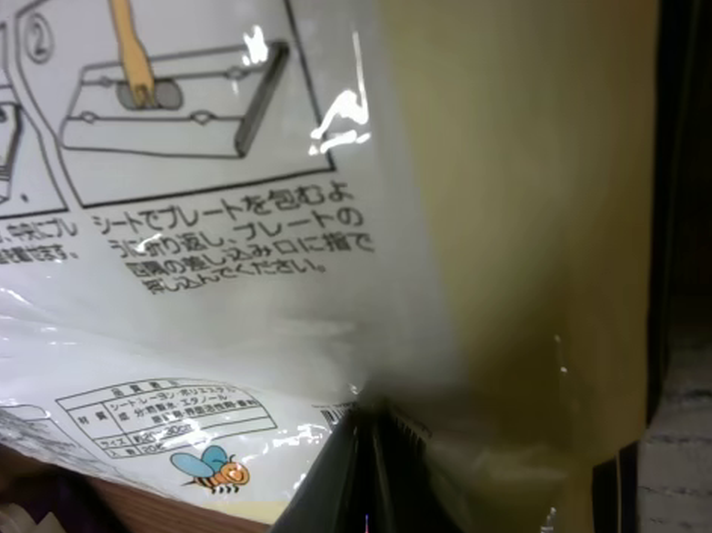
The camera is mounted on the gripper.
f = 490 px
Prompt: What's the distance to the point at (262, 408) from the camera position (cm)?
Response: Depth: 10.1 centimeters.

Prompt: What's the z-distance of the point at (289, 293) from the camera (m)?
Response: The camera is 0.080 meters from the point at (289, 293).

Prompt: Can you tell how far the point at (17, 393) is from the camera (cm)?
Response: The depth is 12.0 centimeters.

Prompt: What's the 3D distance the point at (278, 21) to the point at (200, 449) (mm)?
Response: Approximately 95 millimeters.

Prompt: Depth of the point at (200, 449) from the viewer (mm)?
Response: Estimated at 115 millimeters.

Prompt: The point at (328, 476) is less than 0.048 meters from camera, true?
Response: nope

